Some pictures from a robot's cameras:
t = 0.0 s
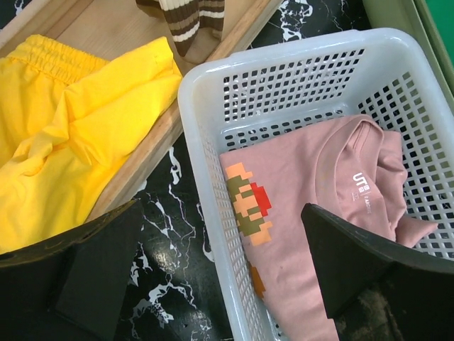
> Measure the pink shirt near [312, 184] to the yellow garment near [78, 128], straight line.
roughly 0.259 metres
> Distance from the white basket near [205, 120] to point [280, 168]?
roughly 0.104 metres
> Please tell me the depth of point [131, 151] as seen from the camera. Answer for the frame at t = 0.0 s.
roughly 0.306 metres
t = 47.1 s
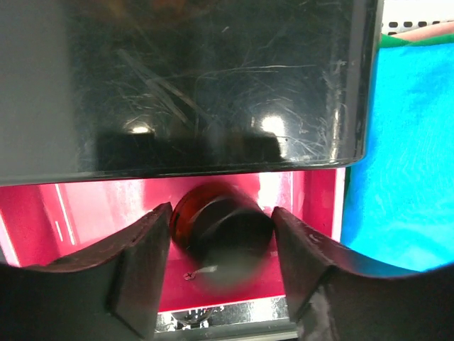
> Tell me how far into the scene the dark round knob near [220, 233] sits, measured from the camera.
roughly 0.129 metres
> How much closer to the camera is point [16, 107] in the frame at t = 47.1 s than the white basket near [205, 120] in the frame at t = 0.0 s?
0.215 metres
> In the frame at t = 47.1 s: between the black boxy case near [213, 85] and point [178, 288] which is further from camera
point [178, 288]
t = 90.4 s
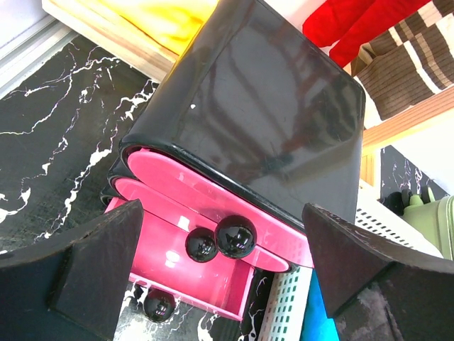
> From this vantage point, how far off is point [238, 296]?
roughly 0.301 metres
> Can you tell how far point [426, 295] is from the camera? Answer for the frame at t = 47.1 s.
roughly 0.044 metres
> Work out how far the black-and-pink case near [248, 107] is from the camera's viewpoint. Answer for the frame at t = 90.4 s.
roughly 0.199 metres
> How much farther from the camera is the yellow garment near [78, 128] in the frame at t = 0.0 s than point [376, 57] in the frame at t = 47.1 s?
0.170 metres
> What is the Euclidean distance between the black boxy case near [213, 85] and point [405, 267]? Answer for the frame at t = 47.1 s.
roughly 0.250 metres
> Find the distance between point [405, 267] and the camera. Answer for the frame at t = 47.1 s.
roughly 0.247 metres
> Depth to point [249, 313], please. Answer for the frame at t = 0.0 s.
roughly 0.262 metres
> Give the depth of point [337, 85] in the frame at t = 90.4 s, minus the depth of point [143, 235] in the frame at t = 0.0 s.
-0.072 metres
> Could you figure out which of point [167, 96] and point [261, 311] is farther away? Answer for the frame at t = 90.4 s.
point [261, 311]
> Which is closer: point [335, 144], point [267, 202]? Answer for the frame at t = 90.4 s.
point [267, 202]
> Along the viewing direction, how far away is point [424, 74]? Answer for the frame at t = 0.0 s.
roughly 0.284 metres
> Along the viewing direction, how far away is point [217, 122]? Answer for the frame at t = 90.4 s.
roughly 0.181 metres
